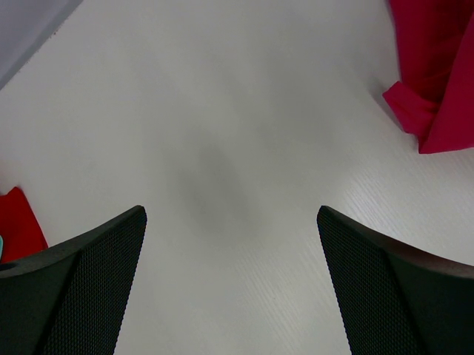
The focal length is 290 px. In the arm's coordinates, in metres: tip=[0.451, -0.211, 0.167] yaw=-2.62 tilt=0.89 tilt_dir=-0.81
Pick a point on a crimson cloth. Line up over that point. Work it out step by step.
Crimson cloth: pixel (20, 231)
Where the gripper would land: (274, 193)
Gap right in the picture ~ -0.326 m
Gap up in the picture ~ -0.052 m
Picture right, in the arm's axes = (cos(yaw), sin(yaw)) = (cos(-2.62), sin(-2.62)) = (-0.867, -0.498)
Picture up, in the arm's axes = (-sin(yaw), cos(yaw)) = (0.498, -0.867)
Move = gap right * picture right + gap up * picture up = -0.326 * (-0.867, -0.498) + (-0.052) * (0.498, -0.867) = (0.257, 0.207) m
Target = tip + move = (0.451, -0.211) + (0.257, 0.207) = (0.708, -0.004) m
Distance to move = sqrt(0.257**2 + 0.207**2) = 0.330 m
Lined up to begin with (within 0.02 m)? 0.330 >= 0.02, so no
